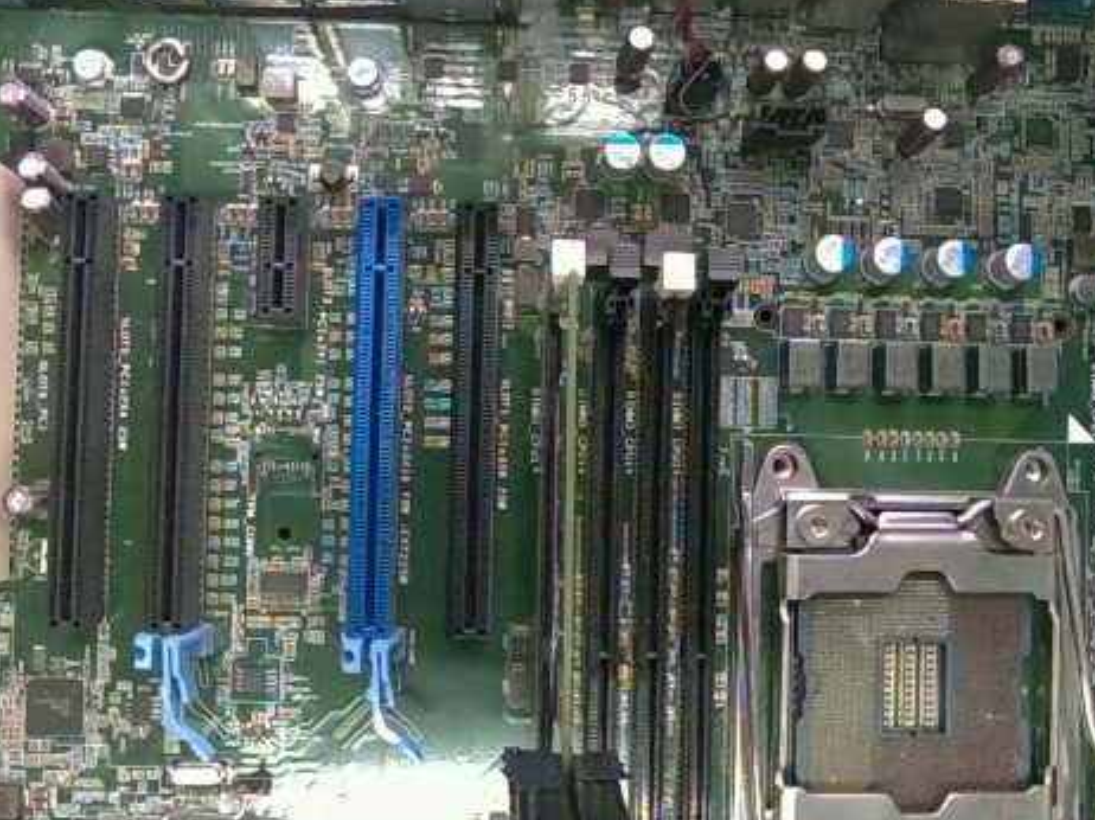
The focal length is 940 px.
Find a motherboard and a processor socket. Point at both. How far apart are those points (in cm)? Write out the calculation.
Motherboard: pixel (392, 406), depth: about 19.4 cm
Processor socket: pixel (913, 742), depth: about 19.9 cm
Difference in the image plane: about 13.2 cm
Depth difference = 19.9 - 19.4 = 0.5 cm
Straight-line distance = sqrt(difference in the image plane^2 + depth difference^2) = sqrt(13.2^2 + 0.5^2) = 13.2 cm
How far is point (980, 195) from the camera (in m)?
0.206
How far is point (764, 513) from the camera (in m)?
0.200
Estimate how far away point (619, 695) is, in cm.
19.8
